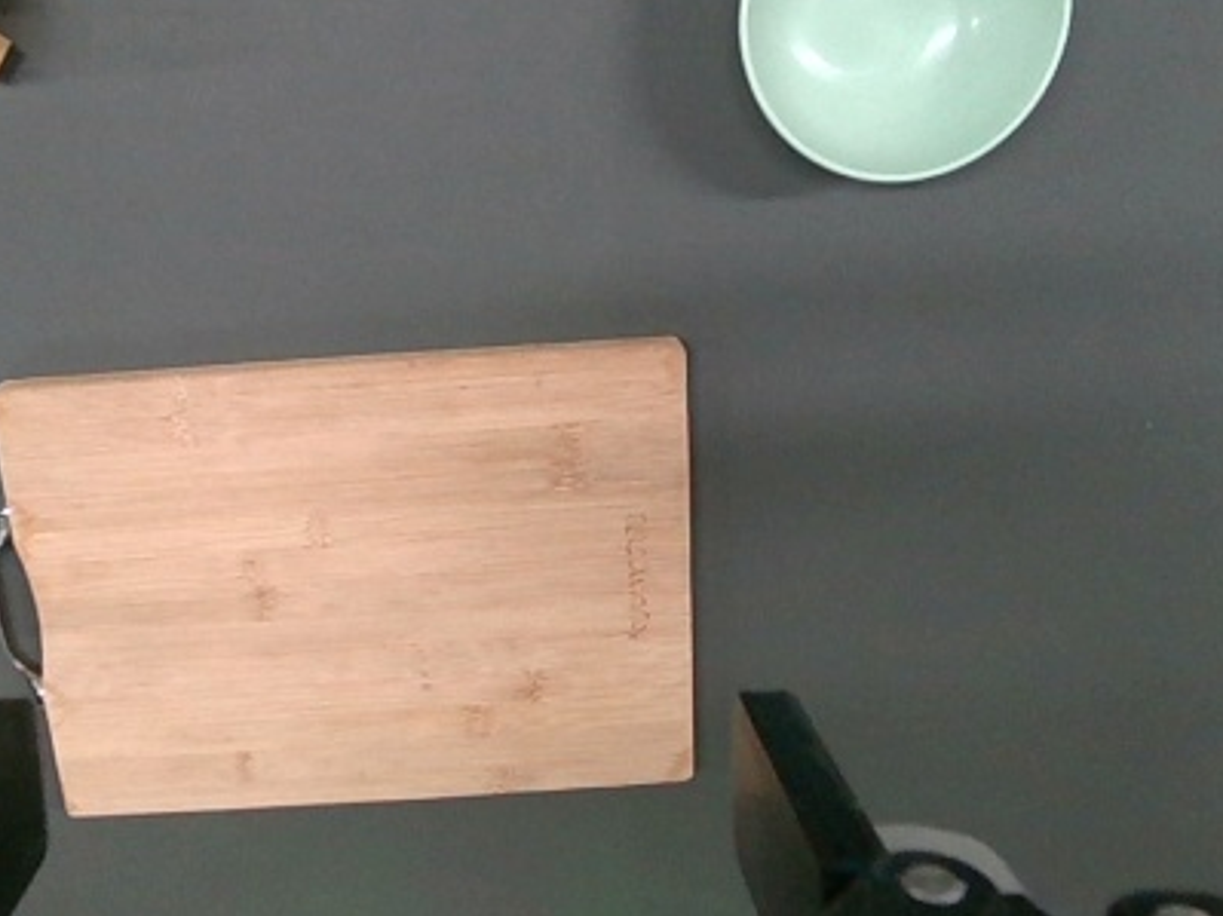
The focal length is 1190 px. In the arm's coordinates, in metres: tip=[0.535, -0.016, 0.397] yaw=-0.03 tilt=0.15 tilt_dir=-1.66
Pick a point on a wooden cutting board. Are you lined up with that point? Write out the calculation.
Wooden cutting board: at (372, 577)
Going straight down, the gripper lands at: (450, 253)
Error right in the image ~ -0.041 m
Error up in the image ~ -0.158 m
Image right, in the arm's axes = (cos(yaw), sin(yaw)) = (cos(-0.03), sin(-0.03)) = (1.000, -0.030)
Image up, in the arm's axes = (-sin(yaw), cos(yaw)) = (0.030, 1.000)
Move = error right * image right + error up * image up = -0.041 * (1.000, -0.030) + (-0.158) * (0.030, 1.000) = (-0.046, -0.157) m
Target = tip + move = (0.535, -0.016) + (-0.046, -0.157) = (0.489, -0.173) m
Distance to move = sqrt((-0.046)**2 + (-0.157)**2) = 0.164 m
Lined up (within 0.02 m)? 0.164 >= 0.02, so no
